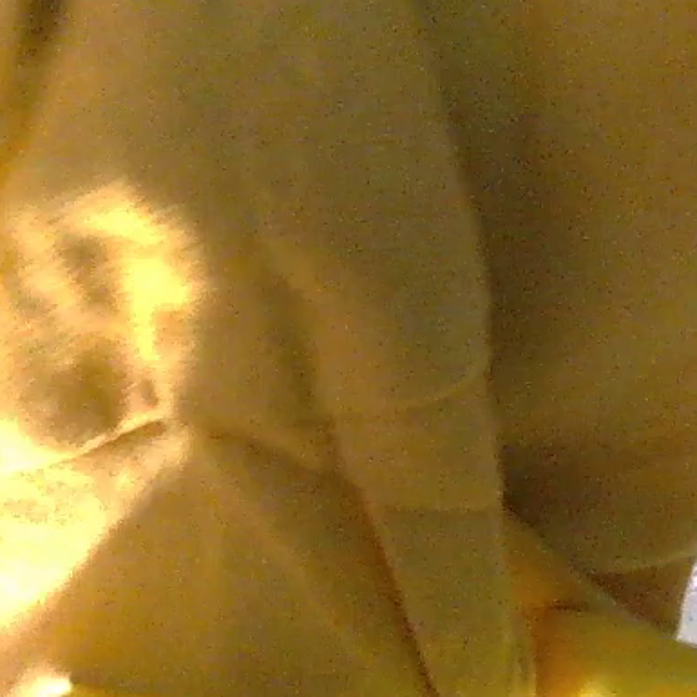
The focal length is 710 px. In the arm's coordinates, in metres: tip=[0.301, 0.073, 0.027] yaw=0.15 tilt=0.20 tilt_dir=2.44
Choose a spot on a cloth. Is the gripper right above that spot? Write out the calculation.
Cloth: pixel (357, 279)
Spot straight below the gripper: (436, 645)
Gap right in the image ≈ -0.009 m
Gap up in the image ≈ 0.048 m
Image right, in the arm's axes = (cos(yaw), sin(yaw)) = (cos(0.15), sin(0.15)) = (0.989, 0.149)
Image up, in the arm's axes = (-sin(yaw), cos(yaw)) = (-0.149, 0.989)
Move = gap right · image right + gap up · image up = -0.009 · (0.989, 0.149) + 0.048 · (-0.149, 0.989) = (-0.016, 0.046) m
New position = tip + move = (0.301, 0.073) + (-0.016, 0.046) = (0.285, 0.119) m
Distance to move = √((-0.016)² + 0.046²) = 0.049 m
Lined up (within 0.02 m)? 0.049 ≥ 0.02, so no
